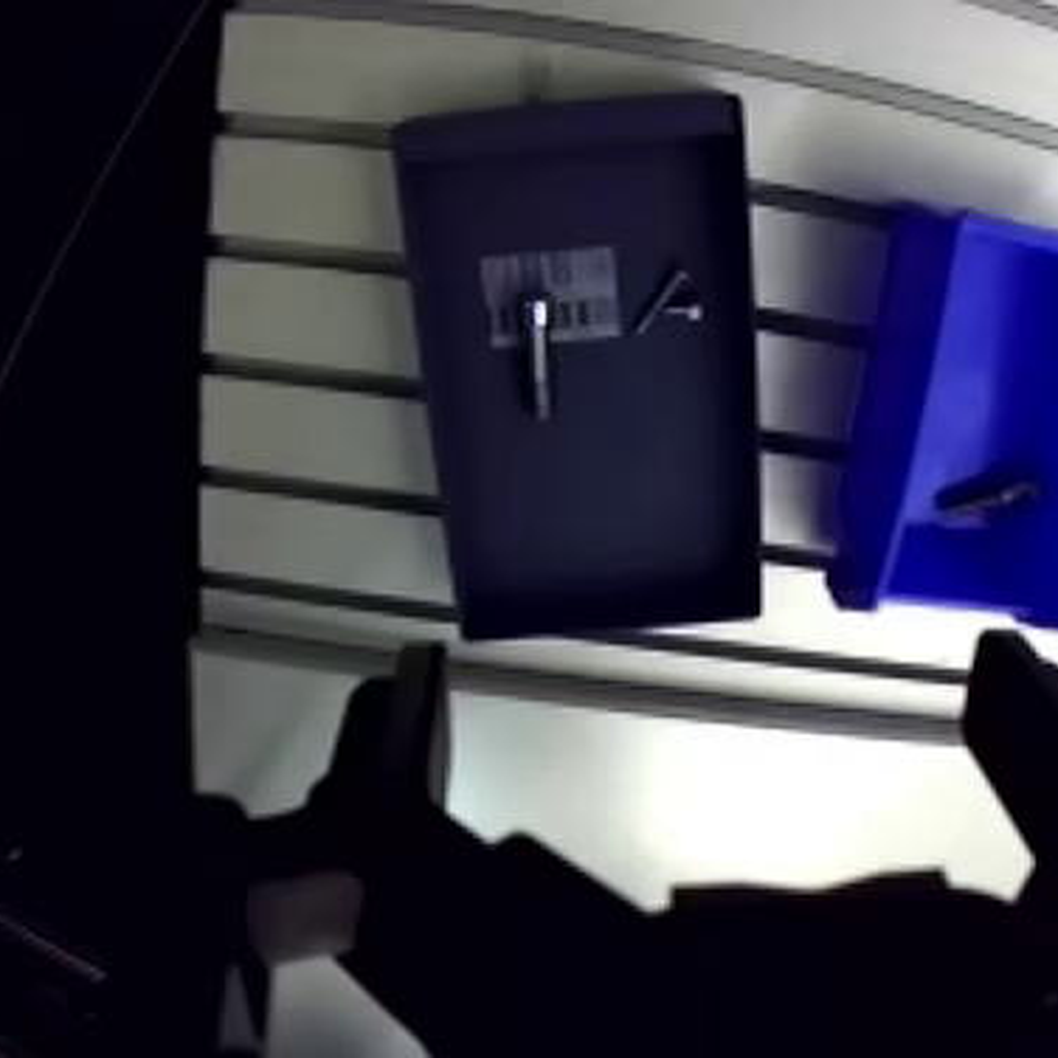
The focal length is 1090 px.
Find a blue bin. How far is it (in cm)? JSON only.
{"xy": [1031, 316], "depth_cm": 41.0}
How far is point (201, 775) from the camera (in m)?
0.51
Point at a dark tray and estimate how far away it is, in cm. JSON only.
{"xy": [597, 493], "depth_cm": 44.3}
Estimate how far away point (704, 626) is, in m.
0.44
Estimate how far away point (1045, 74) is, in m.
0.37
